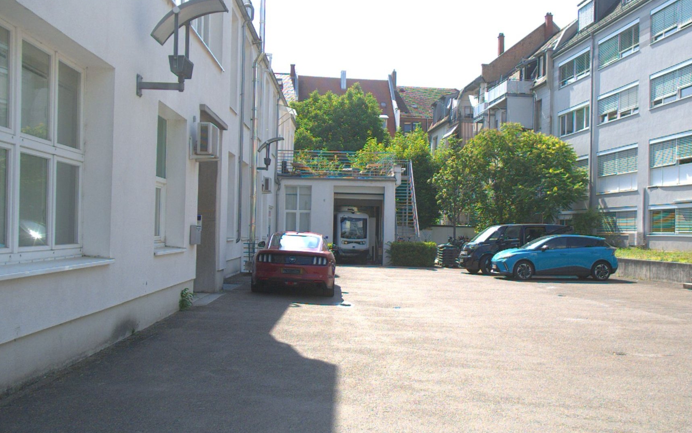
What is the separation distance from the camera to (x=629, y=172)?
34161mm

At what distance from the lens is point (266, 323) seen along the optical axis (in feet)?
33.3

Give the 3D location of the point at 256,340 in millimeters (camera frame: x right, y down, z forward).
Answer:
(-1167, 1548, 8557)

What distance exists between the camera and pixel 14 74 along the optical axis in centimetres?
597

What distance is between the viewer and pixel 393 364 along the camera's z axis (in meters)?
7.30

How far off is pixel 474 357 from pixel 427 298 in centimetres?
726

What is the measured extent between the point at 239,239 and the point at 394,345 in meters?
12.3

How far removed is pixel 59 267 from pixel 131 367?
4.02 ft

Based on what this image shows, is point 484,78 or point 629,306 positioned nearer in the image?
point 629,306

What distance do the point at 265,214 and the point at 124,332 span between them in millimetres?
19937

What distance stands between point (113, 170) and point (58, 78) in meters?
1.16

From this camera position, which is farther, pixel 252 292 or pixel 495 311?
pixel 252 292

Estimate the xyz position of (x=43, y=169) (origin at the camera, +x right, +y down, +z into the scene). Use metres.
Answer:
(-3.35, -0.49, 7.28)

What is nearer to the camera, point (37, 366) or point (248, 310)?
point (37, 366)

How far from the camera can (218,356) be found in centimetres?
750

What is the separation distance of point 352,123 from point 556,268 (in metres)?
41.3

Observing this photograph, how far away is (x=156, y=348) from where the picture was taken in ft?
25.7

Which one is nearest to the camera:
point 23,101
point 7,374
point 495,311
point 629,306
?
point 7,374

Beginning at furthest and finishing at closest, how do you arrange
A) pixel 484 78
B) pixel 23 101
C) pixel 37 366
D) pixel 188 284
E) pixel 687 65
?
pixel 484 78 > pixel 687 65 > pixel 188 284 > pixel 23 101 > pixel 37 366

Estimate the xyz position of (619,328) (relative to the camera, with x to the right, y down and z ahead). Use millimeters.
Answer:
(4537, 1772, 10771)

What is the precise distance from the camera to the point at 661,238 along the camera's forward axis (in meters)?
31.0

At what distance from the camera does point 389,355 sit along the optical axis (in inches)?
311

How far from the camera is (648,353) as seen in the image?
28.9 feet
